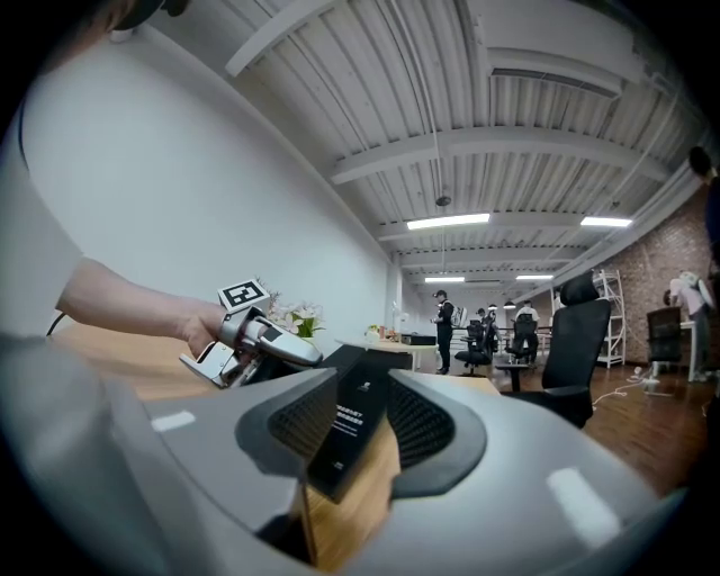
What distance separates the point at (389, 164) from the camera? 1.75 m
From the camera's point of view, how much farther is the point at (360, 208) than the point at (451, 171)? 0.90 m
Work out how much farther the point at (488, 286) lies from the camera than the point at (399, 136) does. 2.99 m
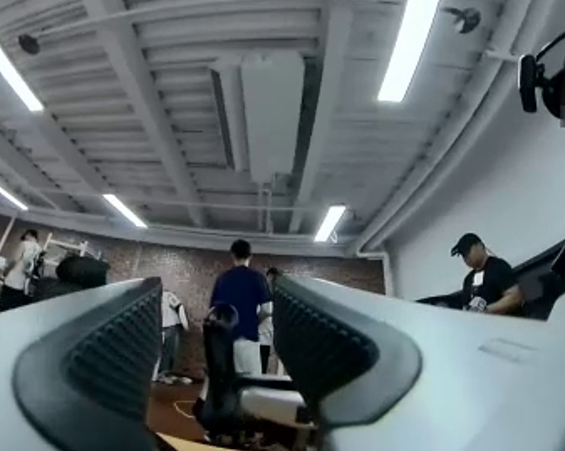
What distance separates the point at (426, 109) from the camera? 2.43 m
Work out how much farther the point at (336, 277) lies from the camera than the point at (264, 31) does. 2.93 m
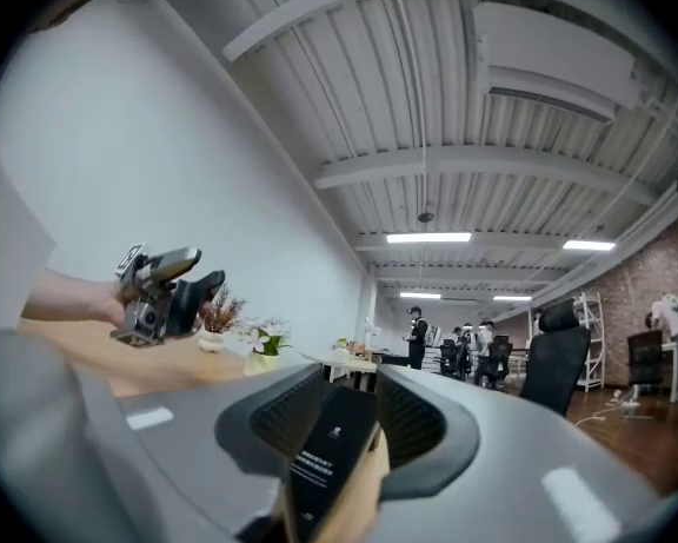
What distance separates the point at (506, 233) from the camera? 2.44 m
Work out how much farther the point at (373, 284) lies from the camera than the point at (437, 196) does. 2.05 m
